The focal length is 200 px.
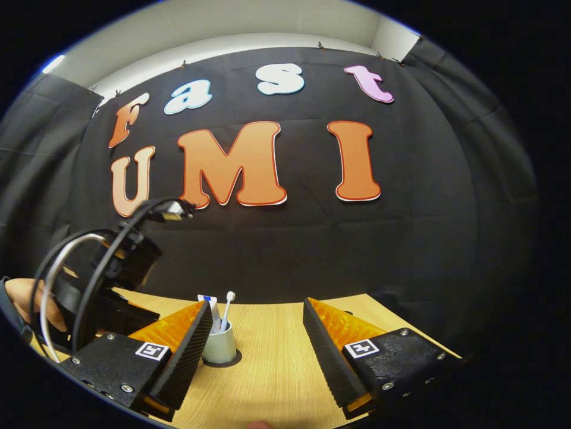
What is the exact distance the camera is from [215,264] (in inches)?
22.55

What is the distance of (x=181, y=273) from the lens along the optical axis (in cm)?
57.2

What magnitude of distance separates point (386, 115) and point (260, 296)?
0.85m

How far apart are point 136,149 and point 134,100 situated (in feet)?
1.34

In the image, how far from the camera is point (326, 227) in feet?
1.84

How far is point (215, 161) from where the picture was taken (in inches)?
21.85

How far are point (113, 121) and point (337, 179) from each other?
1150mm

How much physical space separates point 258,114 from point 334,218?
1.488 feet

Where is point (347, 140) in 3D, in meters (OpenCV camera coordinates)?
(0.201, -0.259, 0.542)

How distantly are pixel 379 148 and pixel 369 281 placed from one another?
493 mm

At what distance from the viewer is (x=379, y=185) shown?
1.778 feet

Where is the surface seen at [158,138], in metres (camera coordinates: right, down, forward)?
(-0.479, -0.348, 0.571)

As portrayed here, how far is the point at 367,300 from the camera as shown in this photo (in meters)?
0.53

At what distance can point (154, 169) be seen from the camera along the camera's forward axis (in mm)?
569

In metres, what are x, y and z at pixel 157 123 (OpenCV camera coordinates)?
(-0.508, -0.444, 0.574)

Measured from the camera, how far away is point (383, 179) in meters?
0.54

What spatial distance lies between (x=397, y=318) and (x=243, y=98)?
0.92 metres

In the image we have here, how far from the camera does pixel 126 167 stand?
57.6 centimetres
